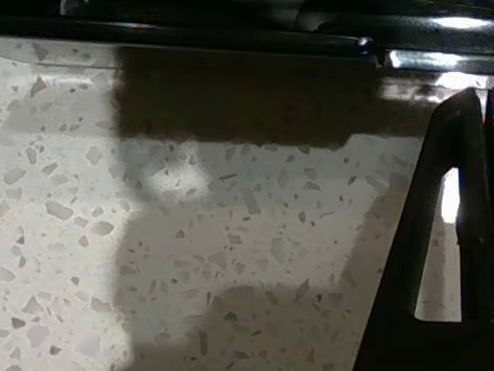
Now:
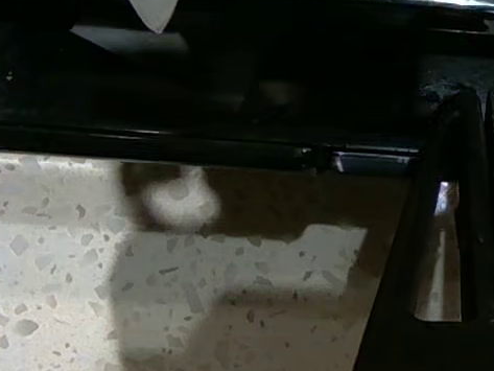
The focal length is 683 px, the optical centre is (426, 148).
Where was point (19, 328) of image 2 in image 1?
[97, 229]
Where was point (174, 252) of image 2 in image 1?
[232, 160]
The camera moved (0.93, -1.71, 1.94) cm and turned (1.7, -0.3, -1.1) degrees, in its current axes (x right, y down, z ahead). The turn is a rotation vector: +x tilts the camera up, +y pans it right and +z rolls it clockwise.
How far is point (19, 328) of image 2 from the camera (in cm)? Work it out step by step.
Same point in image 1: (97, 229)
Lens distortion: small
Without the rotation = (97, 229) rotated by (-1.7, 0.3, 1.1) degrees = (98, 243)
Disparity in y = 243 − 328 = -85 px
Pixels from centre = 243 − 148 = 95 px
Depth = (focal length × move down − pixels from centre × move ahead) ÷ disparity = (683 × (-1.71) − 95 × 1.94) ÷ (-85) = (-1167.93 − 184.3) ÷ (-85) = -1352.23 ÷ (-85) = 15.9 cm
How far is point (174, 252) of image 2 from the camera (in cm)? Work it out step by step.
Same point in image 1: (232, 160)
Lens distortion: small
Without the rotation = (232, 160) rotated by (-1.7, 0.3, 1.1) degrees = (235, 177)
Disparity in y = 177 − 252 = -75 px
Pixels from centre = 177 − 148 = 29 px
Depth = (focal length × move down − pixels from centre × move ahead) ÷ disparity = (683 × (-1.71) − 29 × 1.94) ÷ (-75) = (-1167.93 − 56.26) ÷ (-75) = -1224.19 ÷ (-75) = 16.3 cm
